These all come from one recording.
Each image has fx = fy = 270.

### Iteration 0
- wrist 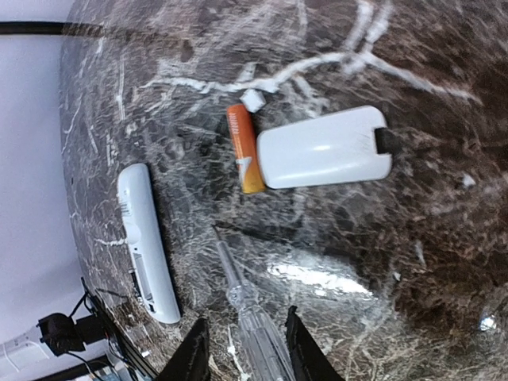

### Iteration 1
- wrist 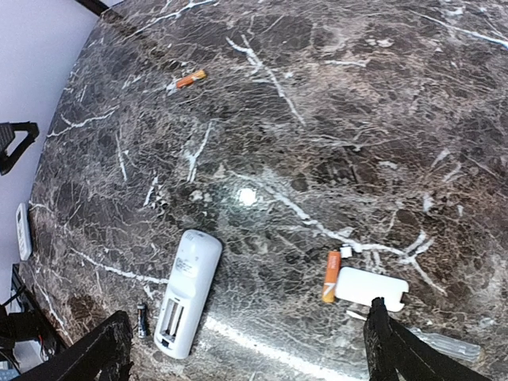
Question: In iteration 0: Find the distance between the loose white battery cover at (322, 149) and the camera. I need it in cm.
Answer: 10.6 cm, roughly.

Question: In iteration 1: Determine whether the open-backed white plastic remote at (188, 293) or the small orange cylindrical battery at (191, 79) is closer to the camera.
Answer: Pretty sure it's the open-backed white plastic remote.

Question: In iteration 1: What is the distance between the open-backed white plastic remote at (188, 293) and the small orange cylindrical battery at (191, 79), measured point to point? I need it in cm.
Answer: About 24.9 cm apart.

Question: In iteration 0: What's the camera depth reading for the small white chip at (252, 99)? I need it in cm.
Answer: About 12.4 cm.

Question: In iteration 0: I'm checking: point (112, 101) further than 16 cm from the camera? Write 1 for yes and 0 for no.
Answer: 1

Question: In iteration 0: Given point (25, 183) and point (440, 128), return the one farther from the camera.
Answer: Point (25, 183) is further away.

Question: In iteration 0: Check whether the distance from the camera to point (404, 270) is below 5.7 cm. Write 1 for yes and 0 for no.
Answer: 0

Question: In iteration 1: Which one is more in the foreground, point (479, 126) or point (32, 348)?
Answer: Pretty sure it's point (479, 126).

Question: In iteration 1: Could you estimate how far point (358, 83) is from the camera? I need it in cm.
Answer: Around 23.2 cm.

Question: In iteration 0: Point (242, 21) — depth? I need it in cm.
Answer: Roughly 12.5 cm from the viewpoint.

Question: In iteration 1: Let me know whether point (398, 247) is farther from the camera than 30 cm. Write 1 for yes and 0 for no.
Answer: 0

